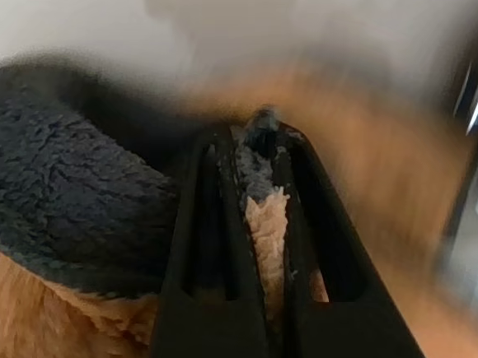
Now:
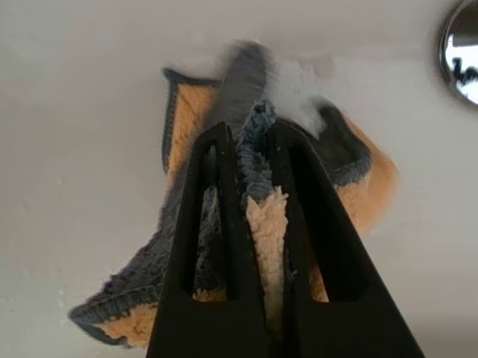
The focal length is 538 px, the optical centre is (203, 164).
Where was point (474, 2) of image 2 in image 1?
out of view
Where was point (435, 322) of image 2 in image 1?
out of view
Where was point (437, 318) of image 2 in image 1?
out of view
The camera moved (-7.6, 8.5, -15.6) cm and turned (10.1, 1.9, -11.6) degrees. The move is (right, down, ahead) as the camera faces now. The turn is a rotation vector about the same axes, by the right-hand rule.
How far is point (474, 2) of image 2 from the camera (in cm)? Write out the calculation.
Match in image 1: out of view, so can't triangulate
Depth by eye ≈ 28.7 cm
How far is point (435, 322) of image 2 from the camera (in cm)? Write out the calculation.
Match in image 1: out of view, so can't triangulate
Depth by eye ≈ 29.9 cm
